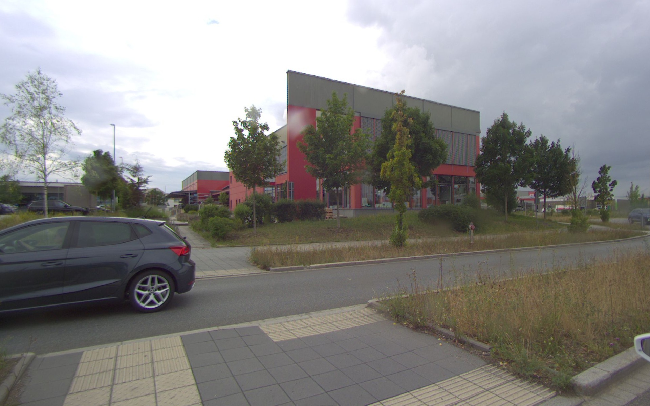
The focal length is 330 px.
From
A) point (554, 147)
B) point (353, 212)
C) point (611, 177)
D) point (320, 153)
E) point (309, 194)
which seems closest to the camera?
point (320, 153)

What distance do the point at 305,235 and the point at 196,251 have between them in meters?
12.0

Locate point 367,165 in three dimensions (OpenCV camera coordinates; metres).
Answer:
(2.31, -2.25, 19.44)

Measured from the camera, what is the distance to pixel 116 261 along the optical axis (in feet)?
15.6

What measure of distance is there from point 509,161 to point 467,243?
17482 millimetres

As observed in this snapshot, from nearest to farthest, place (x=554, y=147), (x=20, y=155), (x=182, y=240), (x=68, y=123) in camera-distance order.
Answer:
(x=182, y=240) → (x=20, y=155) → (x=68, y=123) → (x=554, y=147)

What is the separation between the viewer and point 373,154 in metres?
21.3

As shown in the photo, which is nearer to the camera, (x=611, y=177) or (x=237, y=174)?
(x=237, y=174)

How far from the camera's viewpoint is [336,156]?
1779 centimetres

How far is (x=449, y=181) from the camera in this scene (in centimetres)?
3568

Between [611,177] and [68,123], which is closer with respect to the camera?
[68,123]

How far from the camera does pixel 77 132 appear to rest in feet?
45.4

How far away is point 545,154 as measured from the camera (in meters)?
32.0

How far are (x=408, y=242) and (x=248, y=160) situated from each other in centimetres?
856

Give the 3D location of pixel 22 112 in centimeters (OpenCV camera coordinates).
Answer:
(-1171, -344, 1278)

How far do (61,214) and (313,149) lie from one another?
52.9ft

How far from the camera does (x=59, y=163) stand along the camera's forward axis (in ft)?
44.8

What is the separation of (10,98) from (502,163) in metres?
30.9

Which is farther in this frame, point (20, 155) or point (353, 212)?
point (353, 212)

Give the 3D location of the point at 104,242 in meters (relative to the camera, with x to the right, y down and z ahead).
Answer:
(-3.45, 0.55, 5.15)

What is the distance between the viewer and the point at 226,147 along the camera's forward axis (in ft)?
55.1

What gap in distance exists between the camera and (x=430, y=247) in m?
13.1

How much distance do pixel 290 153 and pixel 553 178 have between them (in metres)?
27.4
